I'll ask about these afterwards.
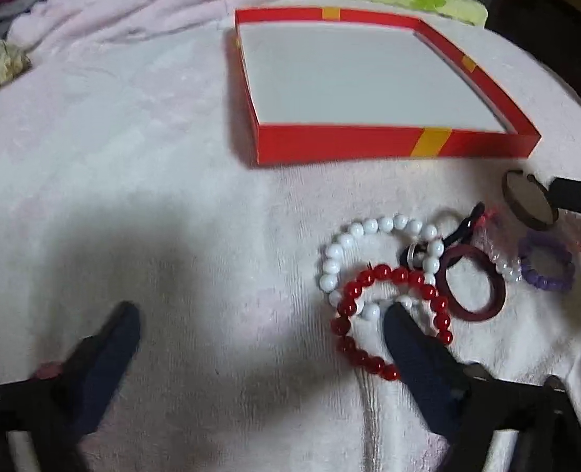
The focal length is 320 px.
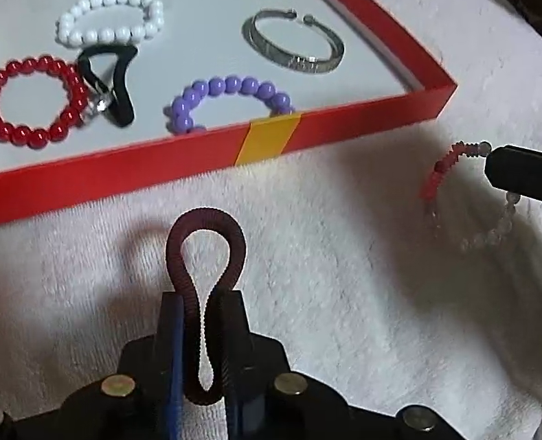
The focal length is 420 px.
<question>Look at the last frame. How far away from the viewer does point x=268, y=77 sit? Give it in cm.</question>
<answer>~23 centimetres</answer>
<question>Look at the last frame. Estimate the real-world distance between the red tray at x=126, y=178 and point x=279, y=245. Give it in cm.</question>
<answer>~7 centimetres</answer>
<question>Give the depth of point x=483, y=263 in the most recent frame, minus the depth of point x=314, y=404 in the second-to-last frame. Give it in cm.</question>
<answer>7 centimetres</answer>
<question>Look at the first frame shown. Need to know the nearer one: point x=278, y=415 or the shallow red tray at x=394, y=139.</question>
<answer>point x=278, y=415</answer>
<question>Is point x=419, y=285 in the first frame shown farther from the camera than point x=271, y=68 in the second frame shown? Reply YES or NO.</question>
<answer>NO</answer>
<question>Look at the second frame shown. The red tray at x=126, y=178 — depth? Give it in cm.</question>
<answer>~16 centimetres</answer>
